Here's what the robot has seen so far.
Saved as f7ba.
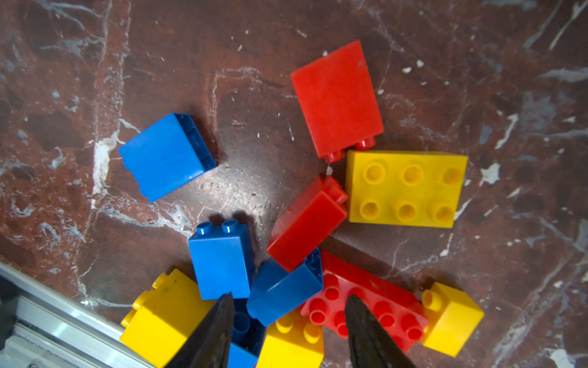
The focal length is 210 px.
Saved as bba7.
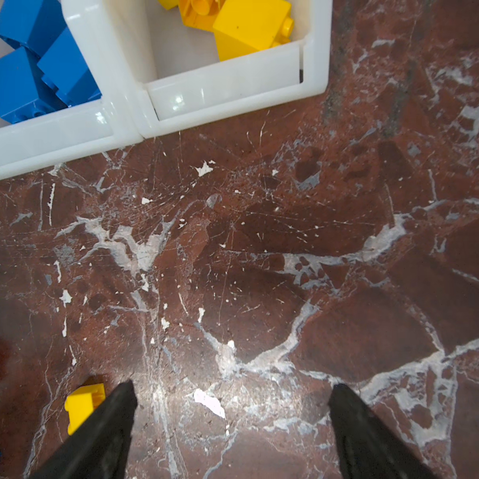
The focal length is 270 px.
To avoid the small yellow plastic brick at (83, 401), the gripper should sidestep right.
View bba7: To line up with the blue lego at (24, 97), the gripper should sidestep left.
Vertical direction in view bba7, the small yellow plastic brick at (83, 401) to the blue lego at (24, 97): up.
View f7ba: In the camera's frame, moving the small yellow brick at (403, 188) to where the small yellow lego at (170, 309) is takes 4.8 in to the left, 2.6 in down and 1.0 in forward.
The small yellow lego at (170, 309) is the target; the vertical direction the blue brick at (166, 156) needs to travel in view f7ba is down.
